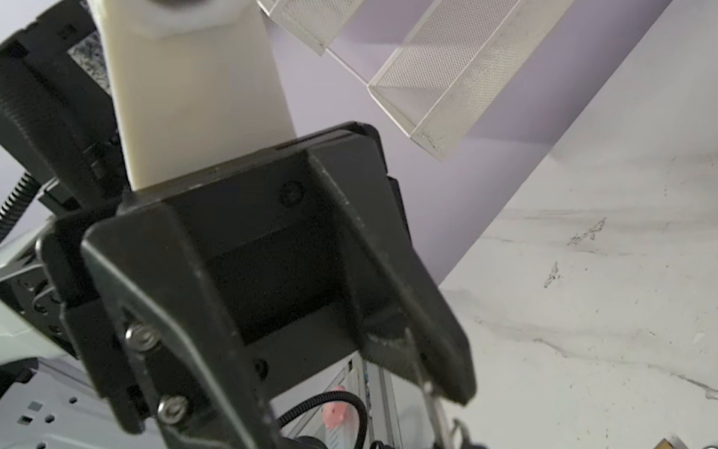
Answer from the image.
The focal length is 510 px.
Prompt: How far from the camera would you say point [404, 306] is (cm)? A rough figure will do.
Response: ~11cm

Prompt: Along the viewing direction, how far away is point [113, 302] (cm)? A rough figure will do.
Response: ~13cm

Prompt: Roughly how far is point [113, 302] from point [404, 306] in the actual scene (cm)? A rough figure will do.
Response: ~7cm

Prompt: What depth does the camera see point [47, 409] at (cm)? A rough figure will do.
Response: ~44cm

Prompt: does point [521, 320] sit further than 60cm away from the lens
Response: no

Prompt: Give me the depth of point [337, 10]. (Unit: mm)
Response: ~489mm

